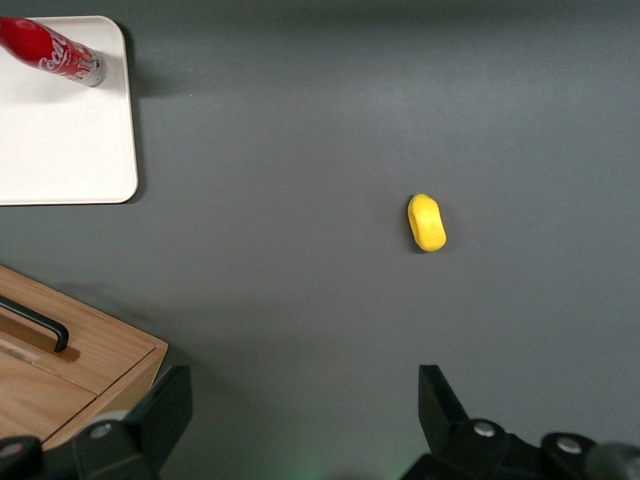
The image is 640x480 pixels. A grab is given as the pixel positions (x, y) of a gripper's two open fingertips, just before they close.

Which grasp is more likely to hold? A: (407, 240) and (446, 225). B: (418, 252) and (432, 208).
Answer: A

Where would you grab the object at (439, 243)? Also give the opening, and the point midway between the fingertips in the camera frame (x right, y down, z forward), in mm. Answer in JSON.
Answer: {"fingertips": [[403, 227], [443, 216]], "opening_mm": 61, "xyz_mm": [146, -27, 568]}

